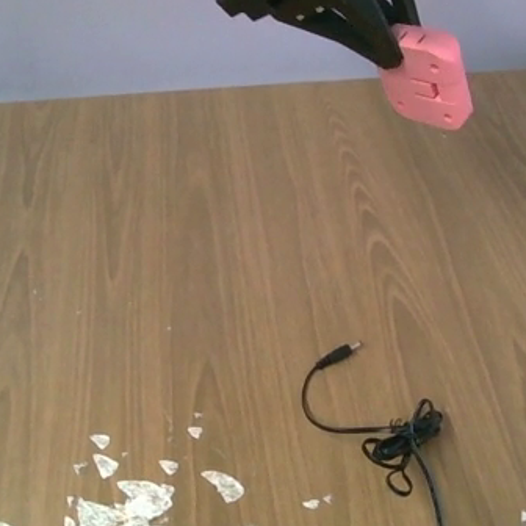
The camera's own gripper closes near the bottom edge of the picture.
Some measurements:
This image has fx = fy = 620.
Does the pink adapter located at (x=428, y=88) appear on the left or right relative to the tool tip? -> right
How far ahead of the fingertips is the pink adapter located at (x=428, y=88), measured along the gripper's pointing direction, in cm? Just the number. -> 32.0
